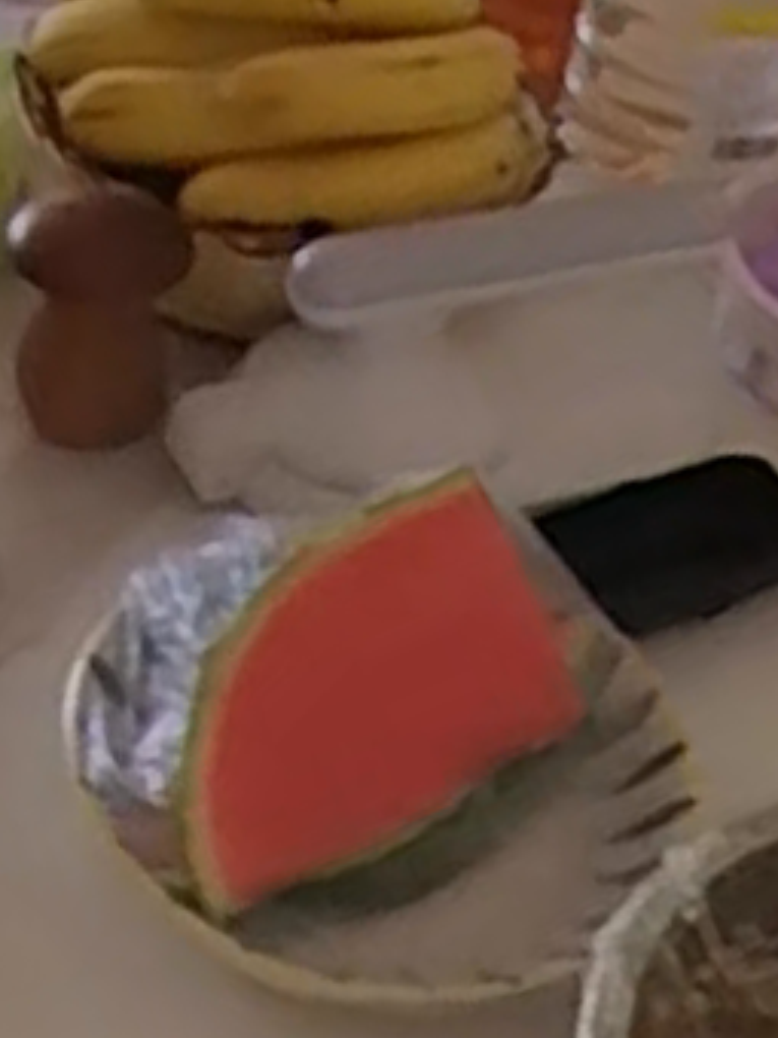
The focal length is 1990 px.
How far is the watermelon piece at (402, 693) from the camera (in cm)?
54.8
